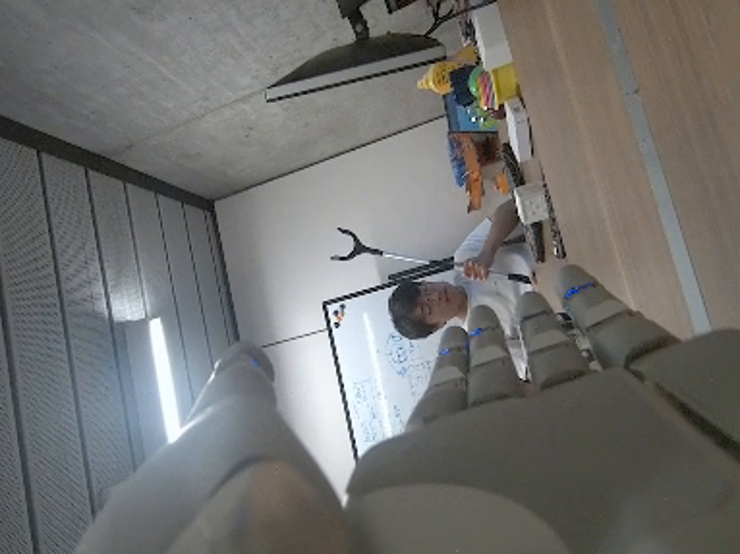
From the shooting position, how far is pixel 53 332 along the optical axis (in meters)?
1.498

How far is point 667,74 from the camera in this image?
8.08 inches

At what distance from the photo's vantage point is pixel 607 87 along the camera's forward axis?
276 mm

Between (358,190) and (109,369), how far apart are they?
1448 millimetres

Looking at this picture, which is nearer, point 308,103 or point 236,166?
point 308,103

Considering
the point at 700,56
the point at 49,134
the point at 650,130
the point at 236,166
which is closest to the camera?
the point at 700,56

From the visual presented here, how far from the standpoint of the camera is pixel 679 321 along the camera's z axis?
0.254 meters

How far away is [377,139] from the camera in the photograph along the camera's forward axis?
2.415 meters

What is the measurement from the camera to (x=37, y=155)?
1.623 meters

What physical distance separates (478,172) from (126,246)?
5.363 ft

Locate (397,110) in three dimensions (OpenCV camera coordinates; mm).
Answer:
(137, -761, 2164)

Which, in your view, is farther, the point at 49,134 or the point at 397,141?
the point at 397,141

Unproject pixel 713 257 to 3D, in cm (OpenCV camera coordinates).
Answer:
(16.3, -0.8, 20.1)

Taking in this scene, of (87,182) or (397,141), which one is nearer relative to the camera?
(87,182)

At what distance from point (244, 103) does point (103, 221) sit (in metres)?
0.750

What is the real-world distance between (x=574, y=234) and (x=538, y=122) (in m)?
0.125

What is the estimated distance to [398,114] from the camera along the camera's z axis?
2.207 metres

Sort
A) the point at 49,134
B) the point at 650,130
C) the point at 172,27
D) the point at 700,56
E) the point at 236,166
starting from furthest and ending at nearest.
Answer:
the point at 236,166, the point at 49,134, the point at 172,27, the point at 650,130, the point at 700,56

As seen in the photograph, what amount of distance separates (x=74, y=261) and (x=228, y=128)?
804mm

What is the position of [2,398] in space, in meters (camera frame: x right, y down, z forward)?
(-1.103, 0.338, 1.291)

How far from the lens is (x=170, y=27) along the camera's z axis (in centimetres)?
134.9

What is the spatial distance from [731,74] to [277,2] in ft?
4.775

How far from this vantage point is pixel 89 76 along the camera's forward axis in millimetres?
1460
